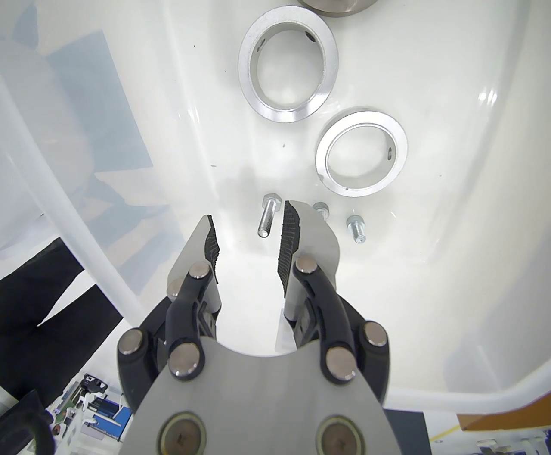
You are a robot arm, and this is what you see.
Prompt: How far apart, point to point, are pixel [244, 352] and pixel [114, 47], in metres? No need to be exact.
Response: 0.39 meters

Prompt: Nearer to camera: pixel [380, 229], or pixel [198, 261]?
Response: pixel [198, 261]

Prompt: What's the range from the camera to pixel [114, 47], in metres? No need to be exact.
Response: 0.12 meters

Prompt: Tell me the distance from the viewpoint to pixel [122, 344]. (Unit: metres) No need to be exact.
Response: 0.07 meters

